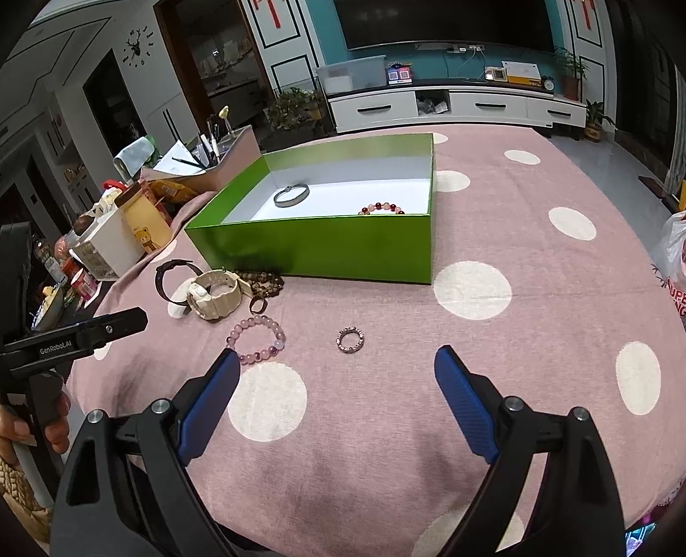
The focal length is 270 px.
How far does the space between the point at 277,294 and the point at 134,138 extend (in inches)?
180.99

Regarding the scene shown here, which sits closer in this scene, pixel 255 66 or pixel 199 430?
pixel 199 430

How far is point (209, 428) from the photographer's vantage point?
0.243 ft

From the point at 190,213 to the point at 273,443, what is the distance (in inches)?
18.95

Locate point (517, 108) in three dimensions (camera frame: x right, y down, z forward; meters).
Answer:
(1.240, -1.198, 1.304)

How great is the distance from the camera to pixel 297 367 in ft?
0.679

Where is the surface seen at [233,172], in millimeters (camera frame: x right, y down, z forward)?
(-247, -241, 537)

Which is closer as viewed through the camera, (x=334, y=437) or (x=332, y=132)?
(x=334, y=437)

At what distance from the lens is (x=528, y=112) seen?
1290 mm

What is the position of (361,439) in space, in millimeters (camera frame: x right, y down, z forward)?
(13, 109, 156)

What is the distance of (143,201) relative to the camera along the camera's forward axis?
38.1cm

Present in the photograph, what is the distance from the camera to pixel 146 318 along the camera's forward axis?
0.166 m

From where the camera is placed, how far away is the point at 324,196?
1.272 feet

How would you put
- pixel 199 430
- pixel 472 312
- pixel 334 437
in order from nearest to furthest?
pixel 199 430
pixel 334 437
pixel 472 312

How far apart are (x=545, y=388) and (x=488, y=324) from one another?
7.3 centimetres

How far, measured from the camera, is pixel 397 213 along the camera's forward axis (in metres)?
0.308

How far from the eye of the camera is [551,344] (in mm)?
160

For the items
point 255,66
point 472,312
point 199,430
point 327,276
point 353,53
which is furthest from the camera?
point 255,66

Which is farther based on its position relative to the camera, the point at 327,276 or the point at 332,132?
the point at 332,132

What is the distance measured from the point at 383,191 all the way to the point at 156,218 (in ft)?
1.361

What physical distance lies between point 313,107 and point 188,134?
4.900 ft

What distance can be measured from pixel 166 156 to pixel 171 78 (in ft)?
7.797

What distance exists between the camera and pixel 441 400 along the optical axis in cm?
16.2
